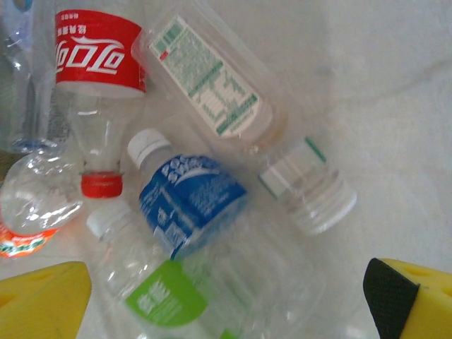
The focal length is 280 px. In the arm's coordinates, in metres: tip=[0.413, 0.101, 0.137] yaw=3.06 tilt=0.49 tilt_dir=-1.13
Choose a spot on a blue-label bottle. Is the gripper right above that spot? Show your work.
Blue-label bottle: pixel (187, 201)
Where the gripper would land: (268, 209)
Error right in the image ≈ -0.041 m
Error up in the image ≈ 0.015 m
Image right, in the arm's axes = (cos(yaw), sin(yaw)) = (cos(3.06), sin(3.06)) = (-0.997, 0.082)
Image up, in the arm's axes = (-sin(yaw), cos(yaw)) = (-0.082, -0.997)
Move = error right · image right + error up · image up = -0.041 · (-0.997, 0.082) + 0.015 · (-0.082, -0.997) = (0.040, -0.018) m
Goal = tip + move = (0.413, 0.101) + (0.040, -0.018) = (0.453, 0.083) m
Length of the move = √(0.040² + (-0.018)²) = 0.044 m
Lined up (within 0.02 m)? 0.044 ≥ 0.02, so no
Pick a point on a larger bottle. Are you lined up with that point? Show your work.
Larger bottle: pixel (212, 87)
Where the gripper would land: (268, 209)
Error right in the image ≈ -0.024 m
Error up in the image ≈ 0.079 m
Image right, in the arm's axes = (cos(yaw), sin(yaw)) = (cos(3.06), sin(3.06)) = (-0.997, 0.082)
Image up, in the arm's axes = (-sin(yaw), cos(yaw)) = (-0.082, -0.997)
Move = error right · image right + error up · image up = -0.024 · (-0.997, 0.082) + 0.079 · (-0.082, -0.997) = (0.017, -0.081) m
Goal = tip + move = (0.413, 0.101) + (0.017, -0.081) = (0.430, 0.020) m
Length of the move = √(0.017² + (-0.081)²) = 0.083 m
Lined up (within 0.02 m)? 0.083 ≥ 0.02, so no
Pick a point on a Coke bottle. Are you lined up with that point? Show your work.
Coke bottle: pixel (99, 53)
Where the gripper would land: (268, 209)
Error right in the image ≈ -0.102 m
Error up in the image ≈ 0.109 m
Image right, in the arm's axes = (cos(yaw), sin(yaw)) = (cos(3.06), sin(3.06)) = (-0.997, 0.082)
Image up, in the arm's axes = (-sin(yaw), cos(yaw)) = (-0.082, -0.997)
Move = error right · image right + error up · image up = -0.102 · (-0.997, 0.082) + 0.109 · (-0.082, -0.997) = (0.093, -0.117) m
Goal = tip + move = (0.413, 0.101) + (0.093, -0.117) = (0.506, -0.016) m
Length of the move = √(0.093² + (-0.117)²) = 0.149 m
Lined up (within 0.02 m)? 0.149 ≥ 0.02, so no
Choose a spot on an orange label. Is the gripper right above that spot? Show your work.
Orange label: pixel (21, 241)
Where the gripper would land: (268, 209)
Error right in the image ≈ -0.194 m
Error up in the image ≈ -0.026 m
Image right, in the arm's axes = (cos(yaw), sin(yaw)) = (cos(3.06), sin(3.06)) = (-0.997, 0.082)
Image up, in the arm's axes = (-sin(yaw), cos(yaw)) = (-0.082, -0.997)
Move = error right · image right + error up · image up = -0.194 · (-0.997, 0.082) + (-0.026) · (-0.082, -0.997) = (0.196, 0.010) m
Goal = tip + move = (0.413, 0.101) + (0.196, 0.010) = (0.609, 0.111) m
Length of the move = √(0.196² + 0.010²) = 0.196 m
Lined up (within 0.02 m)? 0.196 ≥ 0.02, so no
